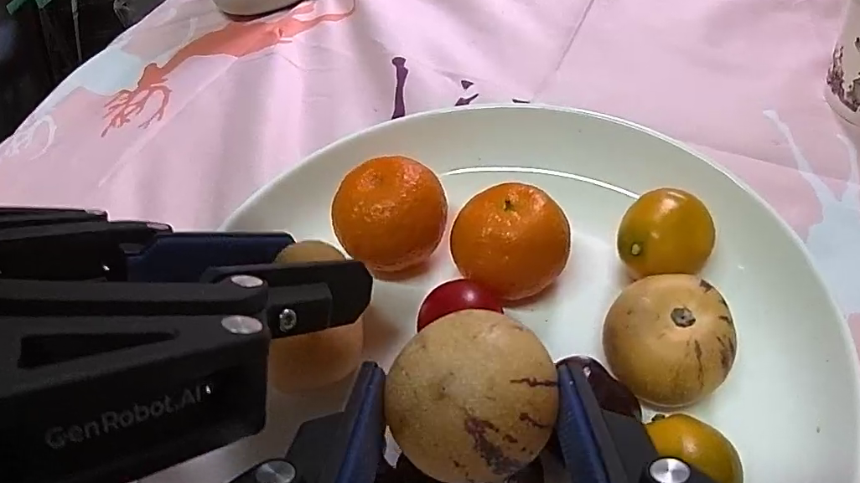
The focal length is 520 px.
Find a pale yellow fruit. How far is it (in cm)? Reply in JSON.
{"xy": [306, 362], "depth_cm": 16.7}
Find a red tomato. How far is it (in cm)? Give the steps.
Pixel: (464, 293)
Edge pixels: (420, 309), (494, 293)
Apparent span = √((494 − 420)² + (309 − 293)²) = 76 px
Real span ≈ 2.6 cm
Depth = focal length × real span / apparent span = 520 × 2.6 / 76 = 17.8 cm
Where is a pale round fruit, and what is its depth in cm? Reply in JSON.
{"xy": [469, 395], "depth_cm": 10.3}
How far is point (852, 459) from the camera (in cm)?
12.2
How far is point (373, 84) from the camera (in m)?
0.312
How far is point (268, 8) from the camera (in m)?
0.410
